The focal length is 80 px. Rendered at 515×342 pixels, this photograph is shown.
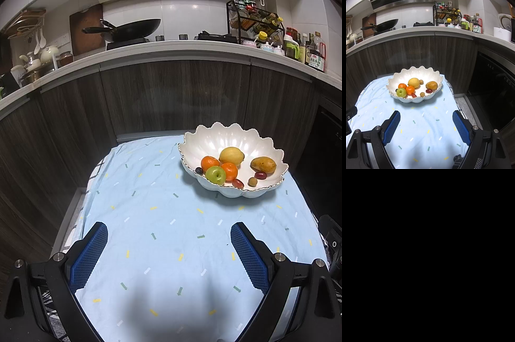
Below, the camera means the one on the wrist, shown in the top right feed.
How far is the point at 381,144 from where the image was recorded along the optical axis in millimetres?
42

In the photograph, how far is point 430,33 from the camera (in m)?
0.53

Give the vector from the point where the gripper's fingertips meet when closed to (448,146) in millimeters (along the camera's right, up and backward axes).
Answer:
(67, -148, -65)

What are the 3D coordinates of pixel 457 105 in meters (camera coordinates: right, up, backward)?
(0.122, -0.091, -0.333)

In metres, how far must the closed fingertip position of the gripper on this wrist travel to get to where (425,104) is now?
0.22

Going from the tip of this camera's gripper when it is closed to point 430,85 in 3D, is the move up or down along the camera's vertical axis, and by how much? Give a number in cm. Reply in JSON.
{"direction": "up", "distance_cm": 4.1}

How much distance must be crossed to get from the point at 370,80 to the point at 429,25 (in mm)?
832

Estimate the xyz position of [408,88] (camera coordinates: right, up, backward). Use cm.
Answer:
(-10.4, -2.0, -37.1)

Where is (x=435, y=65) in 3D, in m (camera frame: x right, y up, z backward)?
(0.044, 0.168, -0.703)

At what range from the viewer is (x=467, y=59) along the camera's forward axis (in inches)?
27.25

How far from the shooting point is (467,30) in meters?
0.51

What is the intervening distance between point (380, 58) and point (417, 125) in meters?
0.64

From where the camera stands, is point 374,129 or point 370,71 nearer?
point 374,129

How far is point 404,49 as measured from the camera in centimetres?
58.3

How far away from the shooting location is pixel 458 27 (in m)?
0.71

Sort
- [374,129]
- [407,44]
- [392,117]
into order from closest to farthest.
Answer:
[374,129], [392,117], [407,44]

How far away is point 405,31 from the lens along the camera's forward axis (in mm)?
479

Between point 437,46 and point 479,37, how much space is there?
0.38 meters

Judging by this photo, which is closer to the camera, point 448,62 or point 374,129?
point 374,129

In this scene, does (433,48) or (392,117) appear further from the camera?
(433,48)

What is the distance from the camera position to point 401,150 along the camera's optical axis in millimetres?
177

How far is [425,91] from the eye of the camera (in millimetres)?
406

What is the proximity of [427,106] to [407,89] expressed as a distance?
0.13 m

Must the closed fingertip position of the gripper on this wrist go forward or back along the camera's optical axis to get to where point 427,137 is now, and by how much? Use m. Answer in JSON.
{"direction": "forward", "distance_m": 0.096}

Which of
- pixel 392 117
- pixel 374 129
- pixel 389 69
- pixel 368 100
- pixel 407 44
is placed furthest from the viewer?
pixel 389 69

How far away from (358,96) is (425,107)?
38.50 inches

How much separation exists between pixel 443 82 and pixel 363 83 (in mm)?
865
